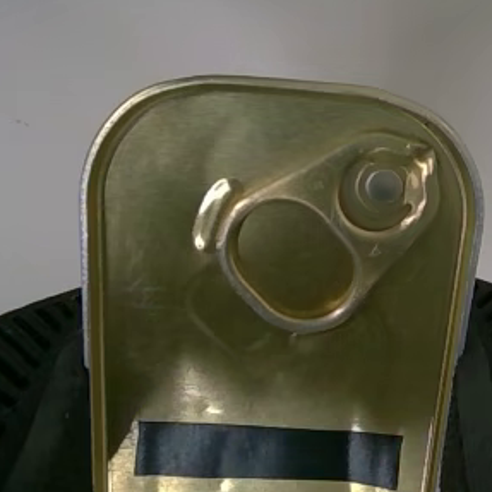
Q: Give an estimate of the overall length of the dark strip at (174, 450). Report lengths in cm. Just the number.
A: 3.8
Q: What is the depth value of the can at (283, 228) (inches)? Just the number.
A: 3.7
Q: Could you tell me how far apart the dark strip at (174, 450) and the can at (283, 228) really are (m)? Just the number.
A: 0.036
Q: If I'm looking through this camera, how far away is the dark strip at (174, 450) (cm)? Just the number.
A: 9.7
